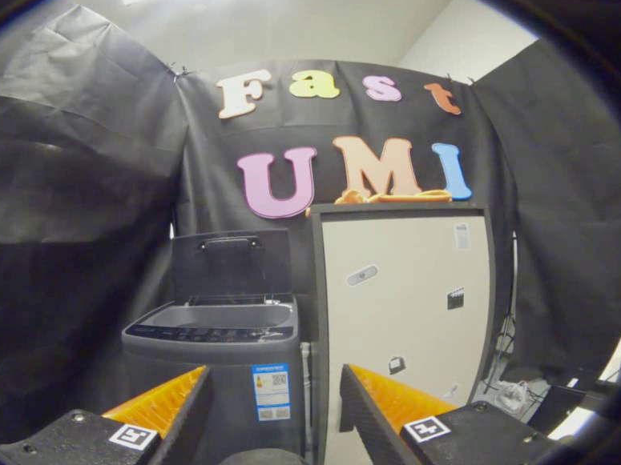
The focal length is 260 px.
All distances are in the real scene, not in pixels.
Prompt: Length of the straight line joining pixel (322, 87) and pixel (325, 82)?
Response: 5.3 centimeters.

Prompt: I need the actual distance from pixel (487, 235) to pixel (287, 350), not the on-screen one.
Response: 47.2 centimeters.

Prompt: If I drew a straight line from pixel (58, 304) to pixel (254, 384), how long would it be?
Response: 45.5 centimeters.

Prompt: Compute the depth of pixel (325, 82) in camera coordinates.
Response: 104.5 centimeters.

